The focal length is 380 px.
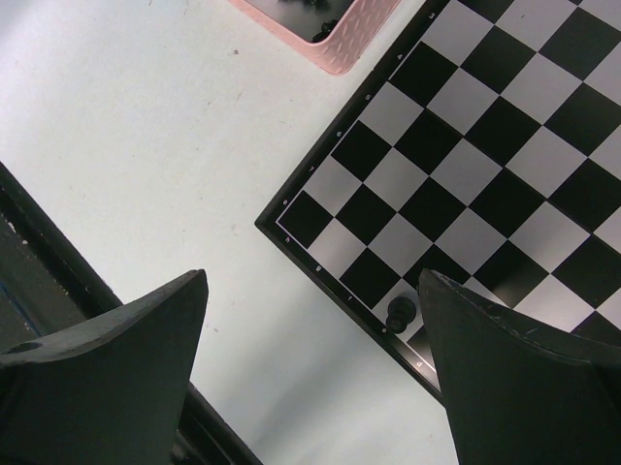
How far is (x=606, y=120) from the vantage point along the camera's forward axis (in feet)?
0.711

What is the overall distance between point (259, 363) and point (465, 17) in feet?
0.961

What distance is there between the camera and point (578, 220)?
0.732 feet

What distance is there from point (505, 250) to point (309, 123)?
0.545 ft

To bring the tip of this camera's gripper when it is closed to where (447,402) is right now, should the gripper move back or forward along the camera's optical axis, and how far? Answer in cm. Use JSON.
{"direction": "back", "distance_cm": 3.1}

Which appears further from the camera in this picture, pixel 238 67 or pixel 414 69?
pixel 238 67

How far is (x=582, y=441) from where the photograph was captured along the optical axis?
0.203ft

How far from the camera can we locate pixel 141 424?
0.093 metres

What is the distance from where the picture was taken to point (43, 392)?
0.060 metres

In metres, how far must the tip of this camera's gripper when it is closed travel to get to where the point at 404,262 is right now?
0.124

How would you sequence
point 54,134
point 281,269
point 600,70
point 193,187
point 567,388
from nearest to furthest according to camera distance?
1. point 567,388
2. point 600,70
3. point 281,269
4. point 193,187
5. point 54,134

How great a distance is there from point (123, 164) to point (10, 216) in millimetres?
167

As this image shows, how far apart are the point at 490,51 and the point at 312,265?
0.182m

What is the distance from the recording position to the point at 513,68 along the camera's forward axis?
23.2 centimetres

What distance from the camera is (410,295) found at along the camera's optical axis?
0.257m

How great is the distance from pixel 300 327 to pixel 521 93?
0.731 ft

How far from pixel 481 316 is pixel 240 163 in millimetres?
255

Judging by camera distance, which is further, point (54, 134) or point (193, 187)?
point (54, 134)

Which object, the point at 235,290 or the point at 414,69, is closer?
the point at 414,69

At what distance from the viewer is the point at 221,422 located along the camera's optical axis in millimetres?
332

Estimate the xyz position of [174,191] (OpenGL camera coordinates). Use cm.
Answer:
(-12.5, 3.9, -33.6)

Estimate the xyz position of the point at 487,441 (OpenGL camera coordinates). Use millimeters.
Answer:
(42, -50, -91)

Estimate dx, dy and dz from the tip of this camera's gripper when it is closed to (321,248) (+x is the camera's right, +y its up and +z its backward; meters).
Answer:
(0.006, 0.007, -0.127)

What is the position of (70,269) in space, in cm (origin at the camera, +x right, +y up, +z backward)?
(-25.3, -3.6, -38.9)

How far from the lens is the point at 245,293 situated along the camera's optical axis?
1.034 ft

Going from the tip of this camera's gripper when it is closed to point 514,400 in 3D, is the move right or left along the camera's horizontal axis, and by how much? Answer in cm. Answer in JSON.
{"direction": "right", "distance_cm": 4.3}

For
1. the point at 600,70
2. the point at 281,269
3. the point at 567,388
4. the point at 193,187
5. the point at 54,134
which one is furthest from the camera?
the point at 54,134
